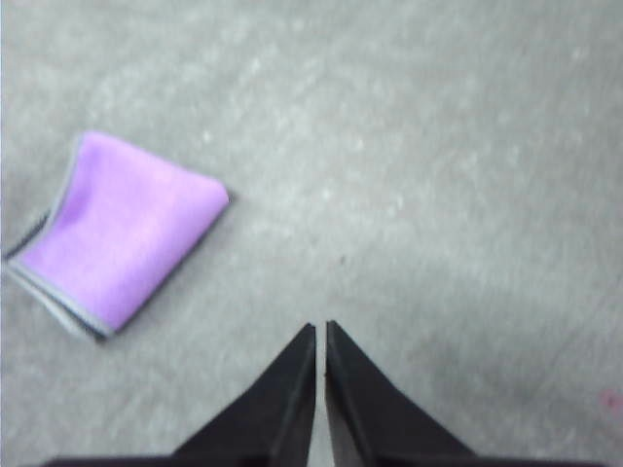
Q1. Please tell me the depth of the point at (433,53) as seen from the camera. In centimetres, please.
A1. 38.4

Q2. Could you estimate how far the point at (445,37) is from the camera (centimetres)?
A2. 39.2

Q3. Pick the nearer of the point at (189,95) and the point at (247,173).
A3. point at (247,173)

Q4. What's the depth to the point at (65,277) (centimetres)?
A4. 29.8

